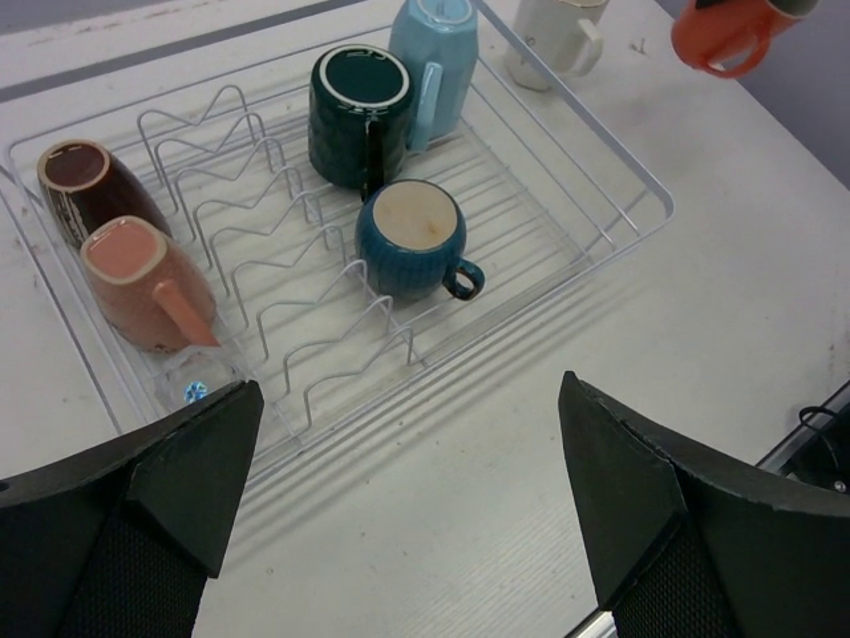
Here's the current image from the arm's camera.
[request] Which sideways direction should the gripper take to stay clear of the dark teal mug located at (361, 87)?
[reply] Right.
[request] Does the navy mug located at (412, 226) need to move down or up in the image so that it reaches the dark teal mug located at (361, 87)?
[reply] Up.
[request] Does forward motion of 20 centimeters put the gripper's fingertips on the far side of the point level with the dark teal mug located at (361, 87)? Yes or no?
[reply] No.
